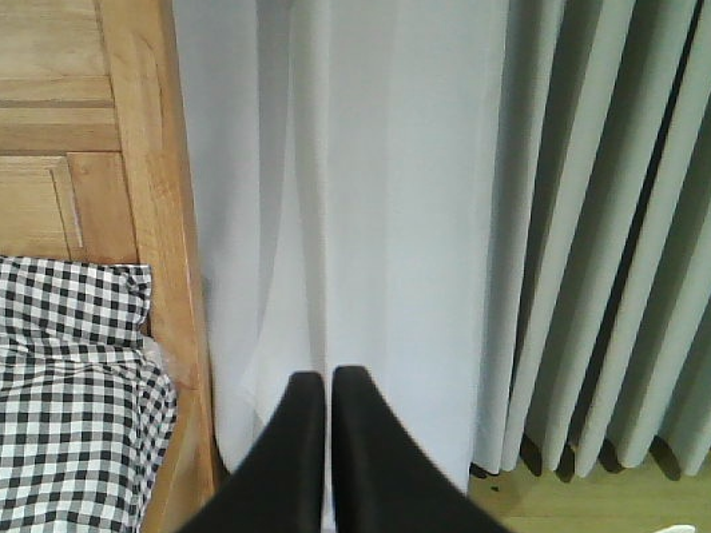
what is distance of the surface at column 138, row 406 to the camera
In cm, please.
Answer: 71.6 cm
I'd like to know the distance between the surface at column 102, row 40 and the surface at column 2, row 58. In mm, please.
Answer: 110 mm
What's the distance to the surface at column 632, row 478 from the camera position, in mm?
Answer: 1339 mm
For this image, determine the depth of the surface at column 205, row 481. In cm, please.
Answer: 99.8 cm
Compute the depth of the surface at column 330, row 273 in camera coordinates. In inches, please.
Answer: 34.8 in
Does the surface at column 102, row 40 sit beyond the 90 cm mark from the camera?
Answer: no
